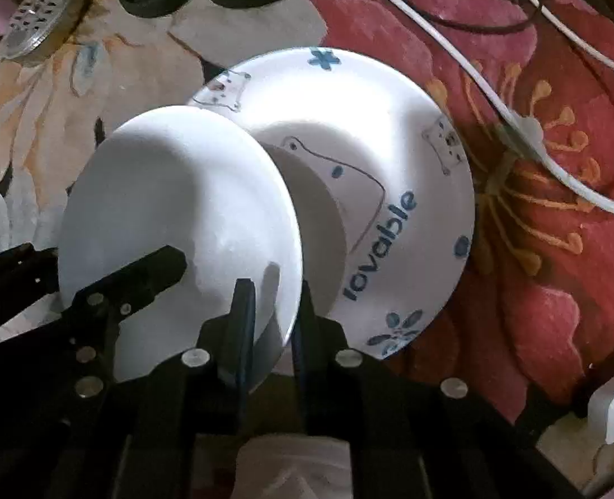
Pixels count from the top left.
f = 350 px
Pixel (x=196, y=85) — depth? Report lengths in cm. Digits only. 25.3
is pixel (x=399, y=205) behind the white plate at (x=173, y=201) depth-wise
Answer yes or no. yes
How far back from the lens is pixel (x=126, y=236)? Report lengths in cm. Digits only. 14.7
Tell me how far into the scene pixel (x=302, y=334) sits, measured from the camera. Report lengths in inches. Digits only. 3.7
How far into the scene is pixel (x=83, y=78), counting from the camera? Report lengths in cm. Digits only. 27.0
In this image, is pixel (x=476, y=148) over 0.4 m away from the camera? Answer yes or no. no
